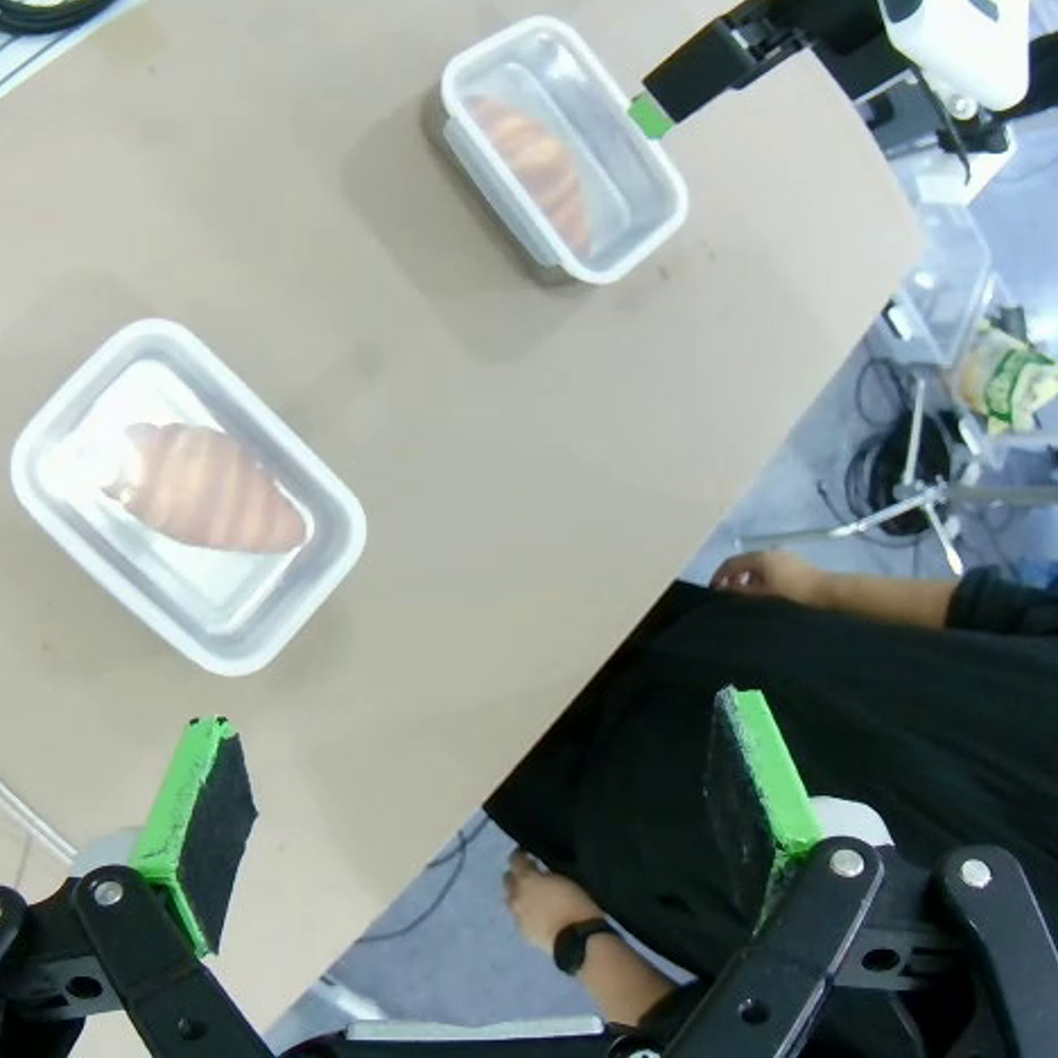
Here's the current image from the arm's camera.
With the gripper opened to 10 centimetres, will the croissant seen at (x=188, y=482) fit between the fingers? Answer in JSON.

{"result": true}

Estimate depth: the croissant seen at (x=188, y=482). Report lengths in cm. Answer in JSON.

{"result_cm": 45.0}

